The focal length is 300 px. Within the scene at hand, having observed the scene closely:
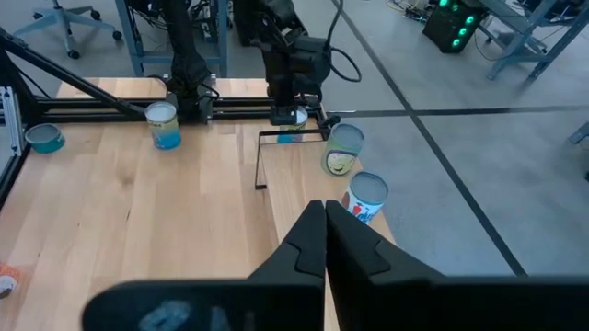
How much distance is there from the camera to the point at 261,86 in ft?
3.11

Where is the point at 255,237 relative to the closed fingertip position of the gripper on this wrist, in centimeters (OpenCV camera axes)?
(-9.1, 14.0, 52.1)

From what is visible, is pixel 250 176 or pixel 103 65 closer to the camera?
pixel 250 176

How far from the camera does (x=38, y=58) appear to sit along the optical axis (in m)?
0.62

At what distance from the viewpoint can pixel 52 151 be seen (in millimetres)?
689

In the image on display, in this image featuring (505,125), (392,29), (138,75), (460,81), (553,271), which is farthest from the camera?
(392,29)

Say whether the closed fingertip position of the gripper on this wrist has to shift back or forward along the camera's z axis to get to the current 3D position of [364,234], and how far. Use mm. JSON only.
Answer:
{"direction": "back", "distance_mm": 34}

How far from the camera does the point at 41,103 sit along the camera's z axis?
742 mm

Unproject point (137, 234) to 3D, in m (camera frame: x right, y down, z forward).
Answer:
(-0.312, 0.145, 0.595)

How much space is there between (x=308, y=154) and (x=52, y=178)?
1.837 feet

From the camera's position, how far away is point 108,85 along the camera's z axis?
85.8cm

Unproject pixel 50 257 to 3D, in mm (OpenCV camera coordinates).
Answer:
(-447, 175, 543)

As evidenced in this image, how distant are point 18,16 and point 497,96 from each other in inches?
166.61

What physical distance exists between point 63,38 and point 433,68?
331.4 centimetres

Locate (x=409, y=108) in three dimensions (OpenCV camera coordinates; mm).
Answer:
(969, -449, 2496)

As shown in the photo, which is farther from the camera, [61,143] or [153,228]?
[61,143]

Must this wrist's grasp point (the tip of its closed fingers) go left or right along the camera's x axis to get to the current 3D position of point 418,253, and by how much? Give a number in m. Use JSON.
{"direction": "right", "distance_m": 0.673}

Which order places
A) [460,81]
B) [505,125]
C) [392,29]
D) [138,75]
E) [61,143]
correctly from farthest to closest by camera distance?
[392,29] > [460,81] > [505,125] > [138,75] > [61,143]

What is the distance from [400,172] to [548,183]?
115.3 cm

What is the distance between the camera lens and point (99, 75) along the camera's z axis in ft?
6.99

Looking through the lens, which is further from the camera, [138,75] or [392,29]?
[392,29]

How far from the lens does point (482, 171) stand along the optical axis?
2134 mm

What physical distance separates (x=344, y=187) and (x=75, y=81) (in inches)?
25.46

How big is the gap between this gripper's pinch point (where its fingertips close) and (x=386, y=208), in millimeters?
1785

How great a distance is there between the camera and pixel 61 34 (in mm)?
2373

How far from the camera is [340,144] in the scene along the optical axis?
526mm

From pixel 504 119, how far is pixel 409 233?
1.68m
